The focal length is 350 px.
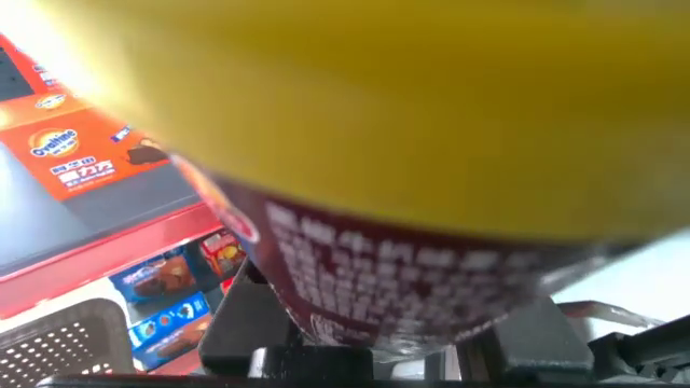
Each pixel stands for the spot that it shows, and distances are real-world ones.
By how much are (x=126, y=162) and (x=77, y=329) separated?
176mm

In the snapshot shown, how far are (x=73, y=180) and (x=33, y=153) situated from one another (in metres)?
0.04

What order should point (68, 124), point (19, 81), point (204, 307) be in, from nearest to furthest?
point (68, 124)
point (19, 81)
point (204, 307)

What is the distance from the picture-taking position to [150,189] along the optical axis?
1.294ft

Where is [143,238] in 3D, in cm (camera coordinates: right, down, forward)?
(-21.0, 4.3, 36.8)

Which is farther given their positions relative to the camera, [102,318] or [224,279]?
[224,279]

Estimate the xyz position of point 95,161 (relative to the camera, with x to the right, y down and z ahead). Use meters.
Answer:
(-0.259, -0.038, 0.365)

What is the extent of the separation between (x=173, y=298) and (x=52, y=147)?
405 mm

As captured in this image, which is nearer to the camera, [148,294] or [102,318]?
[102,318]

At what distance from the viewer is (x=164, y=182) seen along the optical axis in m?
0.40

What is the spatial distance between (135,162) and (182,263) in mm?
292

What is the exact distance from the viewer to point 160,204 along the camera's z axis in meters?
0.38

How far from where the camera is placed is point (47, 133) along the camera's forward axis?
12.67 inches

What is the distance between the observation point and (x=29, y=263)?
319 millimetres

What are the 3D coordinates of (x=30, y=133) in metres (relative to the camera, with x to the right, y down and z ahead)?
(-0.279, -0.057, 0.313)

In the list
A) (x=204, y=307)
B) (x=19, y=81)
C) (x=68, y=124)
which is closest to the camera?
(x=68, y=124)

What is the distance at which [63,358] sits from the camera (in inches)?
14.18

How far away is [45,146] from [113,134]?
0.183 ft

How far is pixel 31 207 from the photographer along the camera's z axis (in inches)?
13.95

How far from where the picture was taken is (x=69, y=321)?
0.35 metres

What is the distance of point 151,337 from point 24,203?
294 millimetres

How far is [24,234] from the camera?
1.098 feet

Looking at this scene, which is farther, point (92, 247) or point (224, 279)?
point (224, 279)
